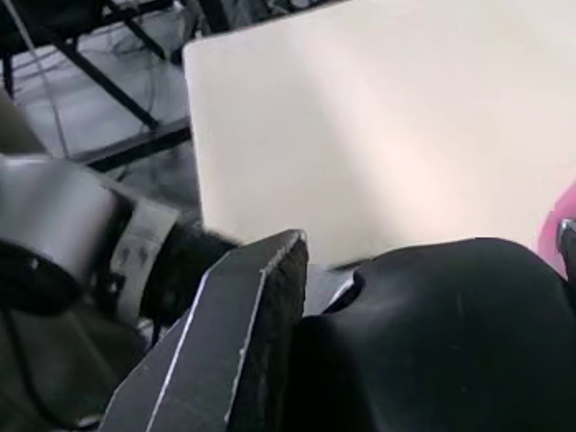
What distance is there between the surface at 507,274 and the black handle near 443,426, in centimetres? ~2.4 centimetres
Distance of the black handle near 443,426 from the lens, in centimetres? Its depth is about 7.1 centimetres.
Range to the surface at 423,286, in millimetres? 85 millimetres, roughly.
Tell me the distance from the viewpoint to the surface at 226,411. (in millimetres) The surface at 226,411 sits about 63 millimetres away.
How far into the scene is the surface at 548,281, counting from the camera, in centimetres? Around 8.4 centimetres.
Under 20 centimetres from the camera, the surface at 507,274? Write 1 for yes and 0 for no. 1
